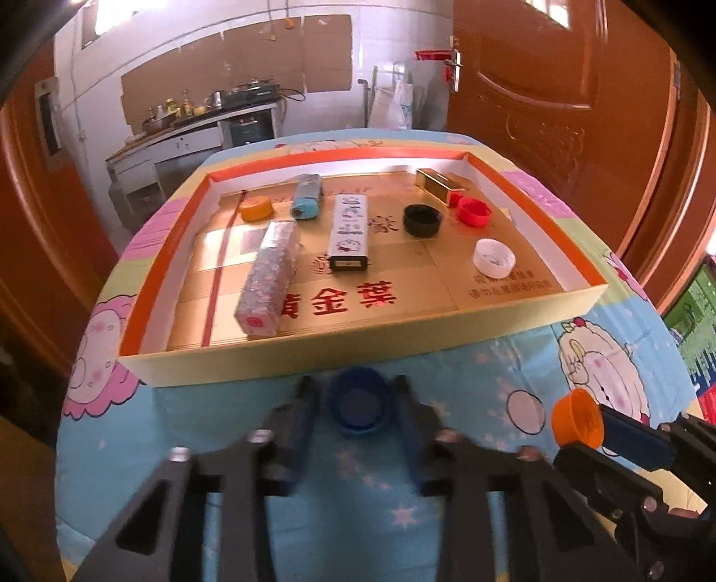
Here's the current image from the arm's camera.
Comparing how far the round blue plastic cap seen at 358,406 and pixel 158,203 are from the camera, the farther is pixel 158,203.
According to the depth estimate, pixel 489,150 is 39.5 cm from the camera.
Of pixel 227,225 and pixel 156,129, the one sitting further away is pixel 156,129.
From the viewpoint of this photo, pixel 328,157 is 25.2 cm away.
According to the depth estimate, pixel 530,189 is 28.9 cm from the camera.
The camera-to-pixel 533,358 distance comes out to 13.1 cm.
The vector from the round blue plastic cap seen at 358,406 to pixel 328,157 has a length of 24.5 cm.
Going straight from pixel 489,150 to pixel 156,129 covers 183.4 cm.
